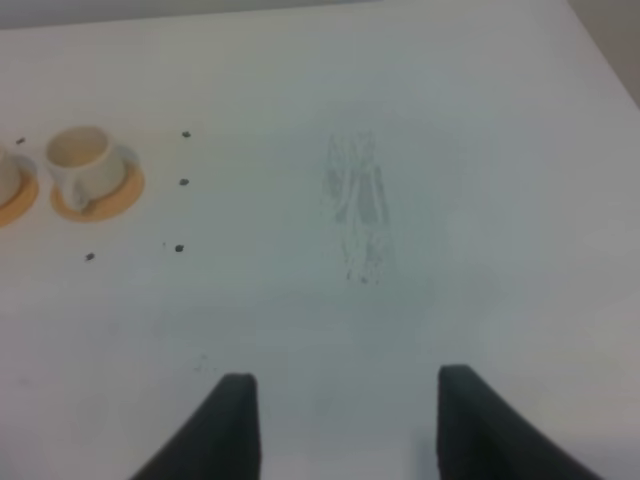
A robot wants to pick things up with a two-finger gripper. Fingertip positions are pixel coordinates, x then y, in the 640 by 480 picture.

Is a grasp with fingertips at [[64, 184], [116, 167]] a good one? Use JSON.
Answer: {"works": false, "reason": "too_narrow"}

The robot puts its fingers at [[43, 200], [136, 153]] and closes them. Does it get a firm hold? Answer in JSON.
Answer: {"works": true}

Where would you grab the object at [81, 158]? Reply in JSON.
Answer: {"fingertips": [[42, 192], [137, 158]]}

